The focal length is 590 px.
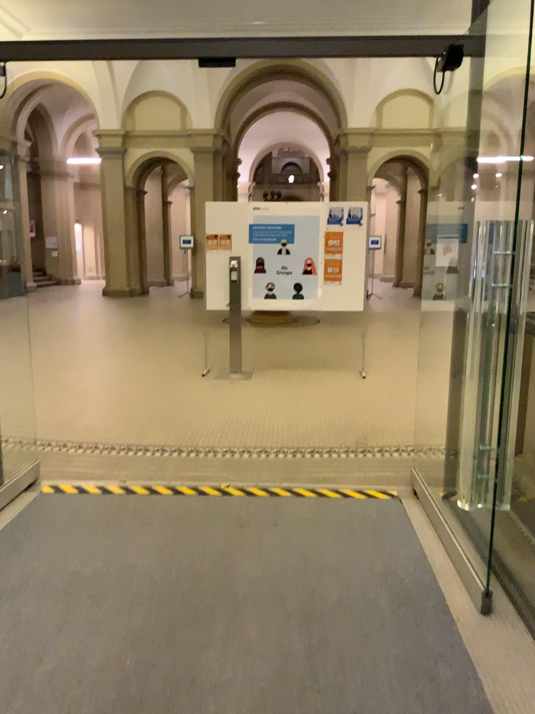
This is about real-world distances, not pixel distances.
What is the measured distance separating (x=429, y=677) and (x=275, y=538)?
1.12 metres

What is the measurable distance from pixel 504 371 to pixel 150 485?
2.26 m

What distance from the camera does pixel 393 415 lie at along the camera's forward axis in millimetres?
4992

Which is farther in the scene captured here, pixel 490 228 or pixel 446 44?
pixel 446 44

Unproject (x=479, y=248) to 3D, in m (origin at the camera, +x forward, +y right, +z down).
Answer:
(2.19, 0.79, -0.37)

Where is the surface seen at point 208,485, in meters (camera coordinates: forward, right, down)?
(3.65, -0.35, 0.84)

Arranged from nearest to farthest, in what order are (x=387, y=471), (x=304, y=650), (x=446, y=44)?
(x=304, y=650)
(x=446, y=44)
(x=387, y=471)

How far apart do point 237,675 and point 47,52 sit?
3.07 metres

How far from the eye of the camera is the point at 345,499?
3.45 metres

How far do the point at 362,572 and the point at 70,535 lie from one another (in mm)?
1466

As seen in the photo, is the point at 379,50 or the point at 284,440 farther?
the point at 284,440

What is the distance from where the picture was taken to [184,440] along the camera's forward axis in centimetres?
448

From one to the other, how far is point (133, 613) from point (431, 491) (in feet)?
6.35

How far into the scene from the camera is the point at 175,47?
3.08m

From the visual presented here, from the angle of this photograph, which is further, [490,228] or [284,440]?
[284,440]

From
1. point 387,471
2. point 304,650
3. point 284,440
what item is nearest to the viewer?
point 304,650

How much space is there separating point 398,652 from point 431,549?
2.65ft

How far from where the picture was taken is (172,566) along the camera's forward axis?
2707 mm

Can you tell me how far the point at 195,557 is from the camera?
2.79m

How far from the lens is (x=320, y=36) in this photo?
9.95ft

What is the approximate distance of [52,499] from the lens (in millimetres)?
3416

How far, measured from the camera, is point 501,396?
2279 millimetres

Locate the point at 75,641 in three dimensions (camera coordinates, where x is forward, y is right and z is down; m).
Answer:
(2.18, -0.70, 1.08)
